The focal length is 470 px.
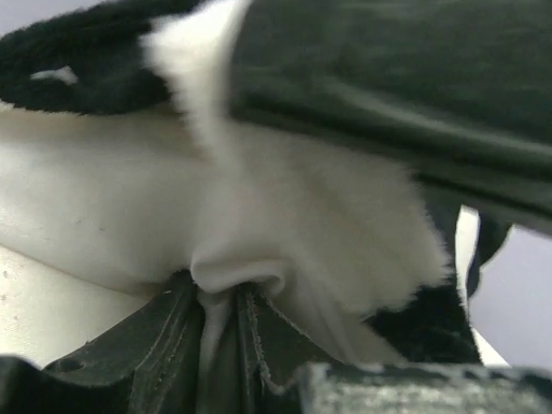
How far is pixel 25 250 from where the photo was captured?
13.2 cm

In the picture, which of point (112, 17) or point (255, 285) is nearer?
point (112, 17)

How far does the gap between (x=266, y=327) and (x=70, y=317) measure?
0.070 metres

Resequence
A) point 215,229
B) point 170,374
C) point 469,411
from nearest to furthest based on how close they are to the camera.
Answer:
point 469,411
point 170,374
point 215,229

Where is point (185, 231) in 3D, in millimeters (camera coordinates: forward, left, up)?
(123, 24, -7)

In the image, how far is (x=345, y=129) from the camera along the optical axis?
5.8 centimetres

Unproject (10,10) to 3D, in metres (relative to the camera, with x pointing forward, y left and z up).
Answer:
(0.376, 0.223, 0.166)

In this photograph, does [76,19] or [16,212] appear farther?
[16,212]

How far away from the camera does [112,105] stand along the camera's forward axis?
101 millimetres

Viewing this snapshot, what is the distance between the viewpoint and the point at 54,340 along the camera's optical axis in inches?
5.06

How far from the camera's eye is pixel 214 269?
0.122 meters

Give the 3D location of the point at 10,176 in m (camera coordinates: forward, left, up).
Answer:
(0.129, 0.077, 0.009)

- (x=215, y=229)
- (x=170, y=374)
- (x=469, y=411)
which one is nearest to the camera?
(x=469, y=411)

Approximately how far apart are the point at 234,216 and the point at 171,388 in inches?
1.83

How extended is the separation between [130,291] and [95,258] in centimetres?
1.4

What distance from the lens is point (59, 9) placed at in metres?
0.396

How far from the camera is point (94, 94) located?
3.90 inches

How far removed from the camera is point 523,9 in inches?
2.22

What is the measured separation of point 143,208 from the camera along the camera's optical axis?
0.406 ft

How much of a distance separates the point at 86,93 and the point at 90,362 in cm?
5.9

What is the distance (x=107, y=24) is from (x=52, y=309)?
0.083 metres

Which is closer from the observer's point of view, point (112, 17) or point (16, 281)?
point (112, 17)

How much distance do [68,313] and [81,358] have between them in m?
0.065
